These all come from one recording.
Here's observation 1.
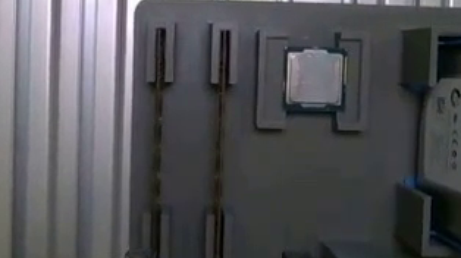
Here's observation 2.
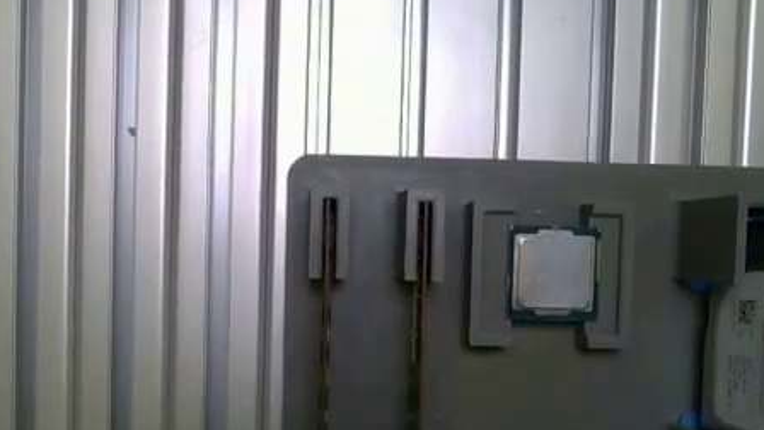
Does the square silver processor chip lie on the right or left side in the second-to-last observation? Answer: Right
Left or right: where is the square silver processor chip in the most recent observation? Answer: Right
